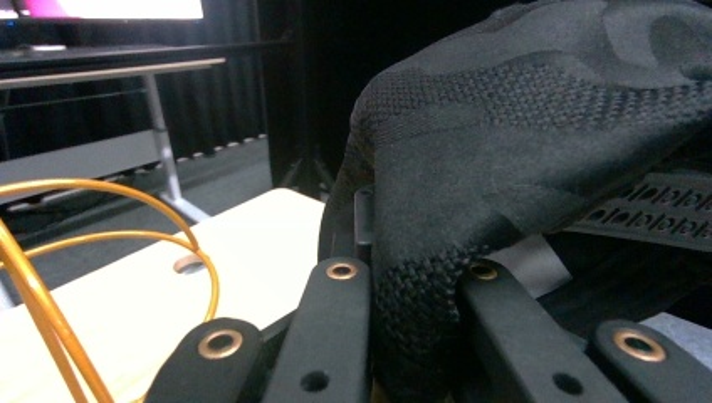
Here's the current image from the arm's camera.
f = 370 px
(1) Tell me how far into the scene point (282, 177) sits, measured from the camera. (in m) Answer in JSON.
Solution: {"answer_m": 1.683}
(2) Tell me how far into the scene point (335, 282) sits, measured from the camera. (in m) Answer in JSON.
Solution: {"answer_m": 0.073}
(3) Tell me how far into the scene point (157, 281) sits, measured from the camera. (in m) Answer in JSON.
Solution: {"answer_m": 0.477}
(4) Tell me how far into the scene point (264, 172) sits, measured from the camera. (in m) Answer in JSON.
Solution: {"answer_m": 2.259}
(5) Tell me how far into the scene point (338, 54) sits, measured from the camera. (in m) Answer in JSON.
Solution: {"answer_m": 1.437}
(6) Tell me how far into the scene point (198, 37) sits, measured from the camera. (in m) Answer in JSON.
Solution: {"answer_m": 2.029}
